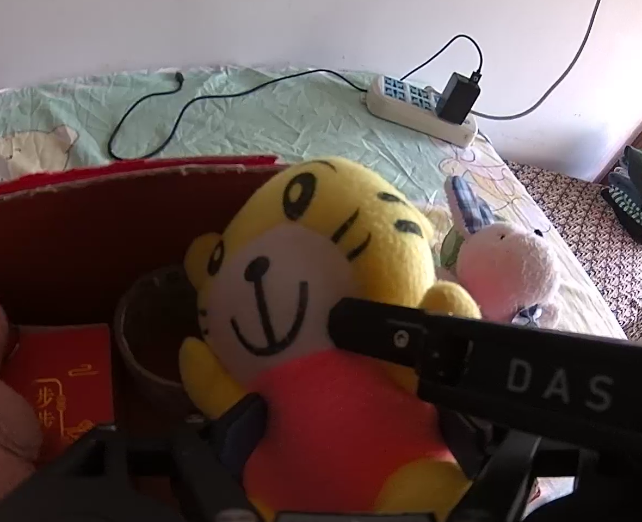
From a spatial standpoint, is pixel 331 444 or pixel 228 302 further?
pixel 228 302

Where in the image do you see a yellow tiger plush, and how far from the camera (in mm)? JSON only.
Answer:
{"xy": [322, 323], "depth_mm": 121}

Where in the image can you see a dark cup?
(148, 323)

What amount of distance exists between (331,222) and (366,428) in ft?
0.203

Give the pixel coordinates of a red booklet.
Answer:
[67, 382]

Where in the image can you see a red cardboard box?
(45,235)

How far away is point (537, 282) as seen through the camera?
232 millimetres

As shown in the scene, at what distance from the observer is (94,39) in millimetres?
456

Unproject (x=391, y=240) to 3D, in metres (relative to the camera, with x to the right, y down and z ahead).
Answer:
(0.020, -0.006, 0.114)

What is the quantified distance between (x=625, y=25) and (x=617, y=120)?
33.1 cm

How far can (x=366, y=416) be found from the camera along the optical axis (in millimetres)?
111

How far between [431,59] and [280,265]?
2.194 ft

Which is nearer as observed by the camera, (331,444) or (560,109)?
(331,444)

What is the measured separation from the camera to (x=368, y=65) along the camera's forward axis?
637 millimetres

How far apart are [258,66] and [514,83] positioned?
0.517m

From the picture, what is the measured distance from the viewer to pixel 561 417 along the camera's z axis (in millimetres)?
59

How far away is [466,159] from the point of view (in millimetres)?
574

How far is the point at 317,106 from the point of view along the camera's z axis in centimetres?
54.8

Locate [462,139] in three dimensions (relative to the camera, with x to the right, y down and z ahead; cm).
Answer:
(20.3, -18.3, 55.8)

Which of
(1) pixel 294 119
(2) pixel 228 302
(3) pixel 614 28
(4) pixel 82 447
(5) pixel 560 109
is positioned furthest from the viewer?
(5) pixel 560 109

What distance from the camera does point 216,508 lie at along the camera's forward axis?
6.2 cm
